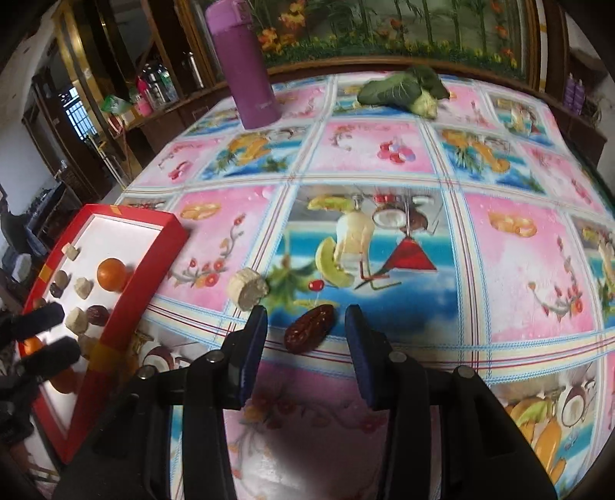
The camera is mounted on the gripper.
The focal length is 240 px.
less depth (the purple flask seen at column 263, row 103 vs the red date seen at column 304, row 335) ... red date
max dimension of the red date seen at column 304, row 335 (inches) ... 1.3
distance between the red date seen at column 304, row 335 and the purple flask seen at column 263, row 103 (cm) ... 32.7
